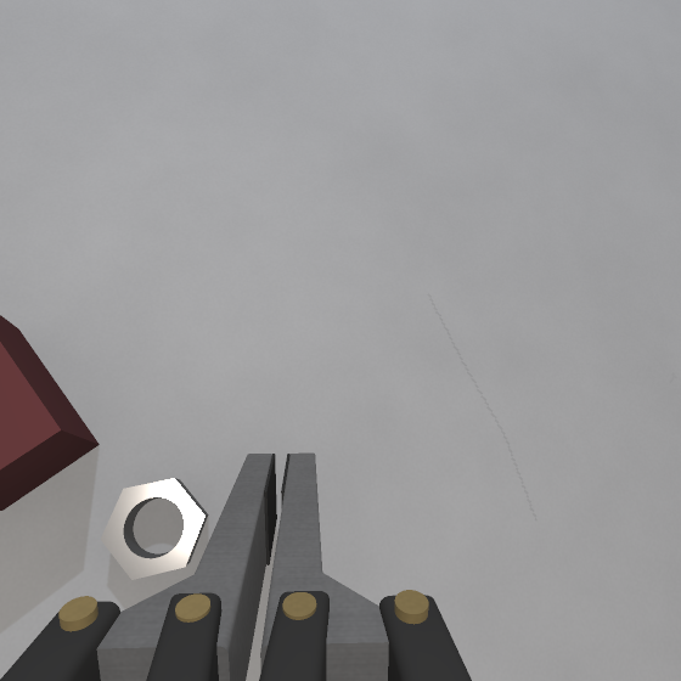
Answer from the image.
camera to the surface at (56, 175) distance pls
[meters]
0.143 m.
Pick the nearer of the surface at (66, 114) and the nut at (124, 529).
The nut at (124, 529).
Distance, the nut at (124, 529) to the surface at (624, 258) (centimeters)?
17.0 cm.
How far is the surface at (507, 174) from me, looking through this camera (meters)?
0.172 m.
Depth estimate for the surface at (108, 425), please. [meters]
0.125 m.
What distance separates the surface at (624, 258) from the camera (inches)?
6.7 in.
